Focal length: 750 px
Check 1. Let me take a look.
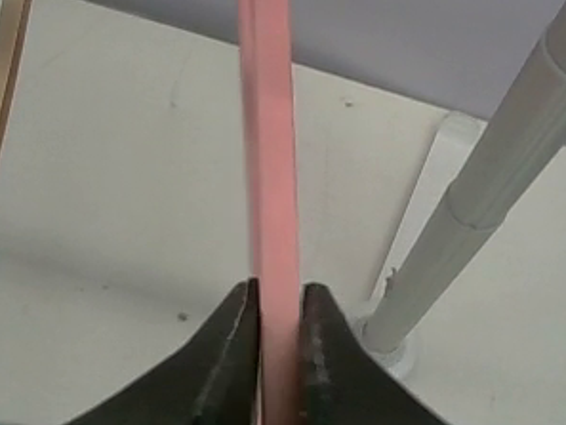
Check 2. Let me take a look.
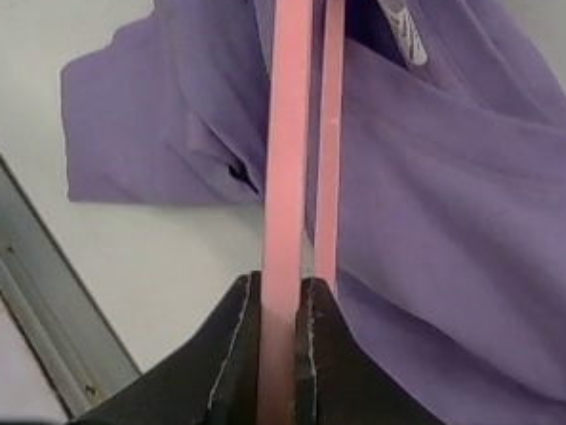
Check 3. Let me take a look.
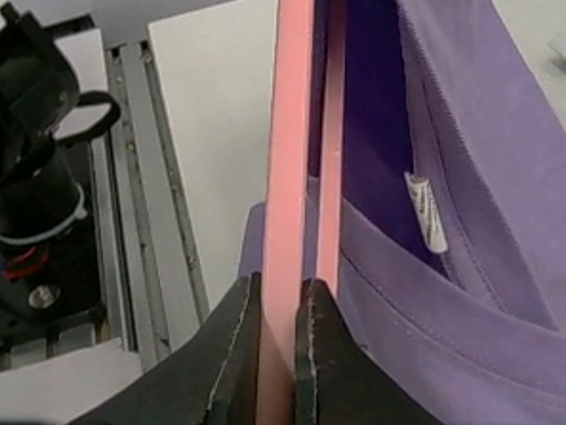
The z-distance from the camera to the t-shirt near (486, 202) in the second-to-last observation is 0.29 metres.
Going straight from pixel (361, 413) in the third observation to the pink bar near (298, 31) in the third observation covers 0.08 metres.
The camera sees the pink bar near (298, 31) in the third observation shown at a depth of 0.14 metres.
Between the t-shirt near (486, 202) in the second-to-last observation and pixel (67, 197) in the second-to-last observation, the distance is 0.24 metres.
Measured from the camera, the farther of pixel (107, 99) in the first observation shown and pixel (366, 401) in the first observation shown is pixel (107, 99) in the first observation shown.
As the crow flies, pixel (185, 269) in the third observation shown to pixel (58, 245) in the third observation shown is 0.09 metres.
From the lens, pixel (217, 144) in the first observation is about 0.56 metres away.
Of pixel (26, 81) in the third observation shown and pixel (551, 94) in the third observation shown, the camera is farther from pixel (551, 94) in the third observation shown.
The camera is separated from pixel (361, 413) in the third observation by 0.08 metres.
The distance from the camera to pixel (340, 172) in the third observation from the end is 0.55 metres.
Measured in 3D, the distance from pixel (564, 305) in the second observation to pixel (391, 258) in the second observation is 0.07 metres.
